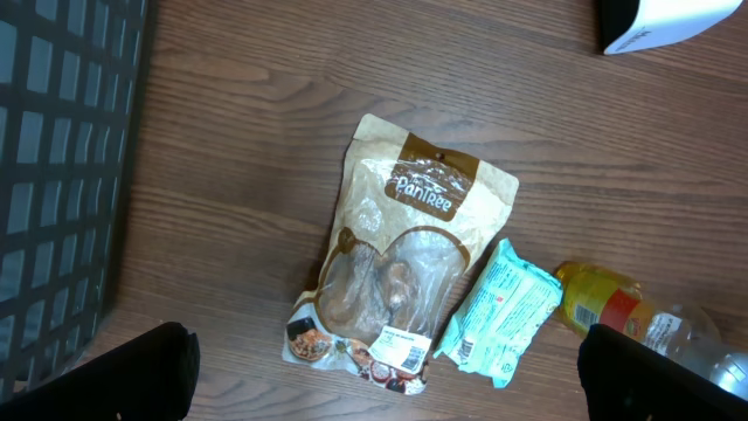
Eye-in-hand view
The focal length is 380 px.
Where does the white barcode scanner lie vertically with respect to the gripper's line of approach, according to the wrist camera?
A: down: 0.075 metres B: up: 0.075 metres

B: up: 0.075 metres

Along the gripper's pointing direction, how far is the fingertip plane from the brown snack pouch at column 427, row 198?
A: 0.232 metres B: 0.117 metres

A: 0.232 metres

Right or left: which way to slide the gripper toward the teal packet?
A: right B: left

A: right

What's the range from the camera to the white barcode scanner?
A: 0.293 metres B: 0.608 metres

A: 0.293 metres

how far is the white barcode scanner off the gripper centerline, left or right?
A: left: 0.210 metres B: right: 0.210 metres

B: right: 0.210 metres

The brown snack pouch, left of the hand or right of it?
A: right B: left

A: right

